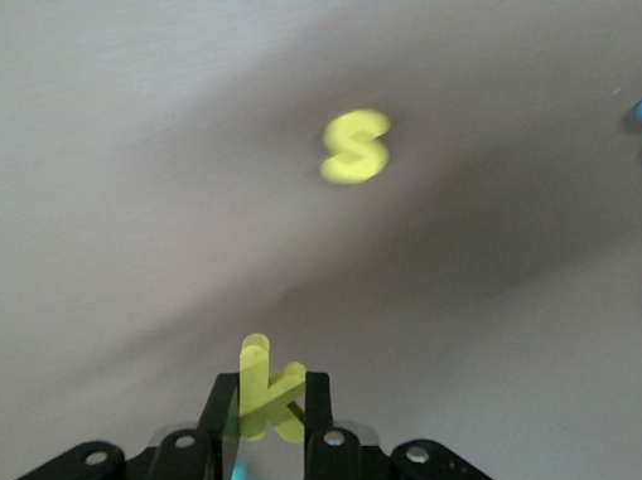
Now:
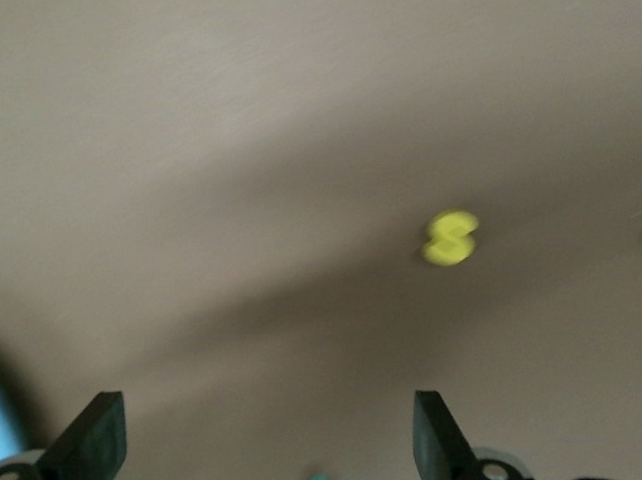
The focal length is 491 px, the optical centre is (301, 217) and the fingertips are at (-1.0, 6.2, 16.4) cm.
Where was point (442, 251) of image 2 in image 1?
[345, 165]
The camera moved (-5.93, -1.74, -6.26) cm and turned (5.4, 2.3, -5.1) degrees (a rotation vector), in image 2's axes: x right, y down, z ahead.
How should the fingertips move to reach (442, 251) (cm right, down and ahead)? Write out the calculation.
Same point in image 1: (345, 165)
Lens distortion: small
Corrected for the turn = (345, 165) rotated by (-5.4, -2.3, 5.1) degrees = (327, 215)
Shift in x = 327 - 442 = -115 px
Pixels from centre = 327 - 301 = 26 px
Depth = (focal length * move right - pixels from centre * move ahead) / shift = (491 * (-5.93) - 26 * (-6.26)) / (-115) = (-2911.63 - (-162.76)) / (-115) = -2748.87 / (-115) = 23.9 cm
Right of the camera = (x - centre x) * depth / focal length = (442 - 301) * 23.9 / 491 = 6.9 cm
Down from the camera = (y - centre y) * depth / focal length = (251 - 217) * 23.9 / 491 = 1.7 cm
Offset = (right, down, depth) - fingertips = (6.9, 1.7, 23.9) - (-1.0, 6.2, 16.4) = (7.9, -4.5, 7.5) cm
Between the fingers? no
